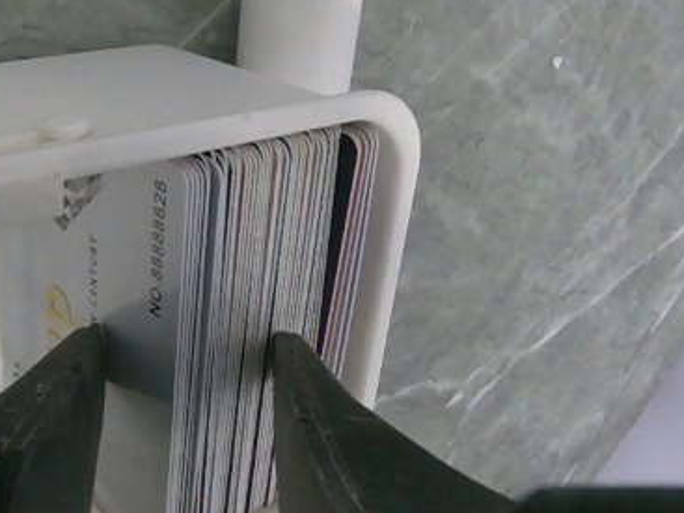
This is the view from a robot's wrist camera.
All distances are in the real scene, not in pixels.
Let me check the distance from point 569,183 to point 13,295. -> It comes to 21.8 cm.
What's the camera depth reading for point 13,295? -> It's roughly 16.0 cm from the lens.
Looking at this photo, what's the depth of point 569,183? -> Maybe 31.5 cm.
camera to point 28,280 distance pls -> Roughly 15.4 cm.
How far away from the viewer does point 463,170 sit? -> Roughly 26.5 cm.
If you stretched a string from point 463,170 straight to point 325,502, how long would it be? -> Looks like 20.0 cm.
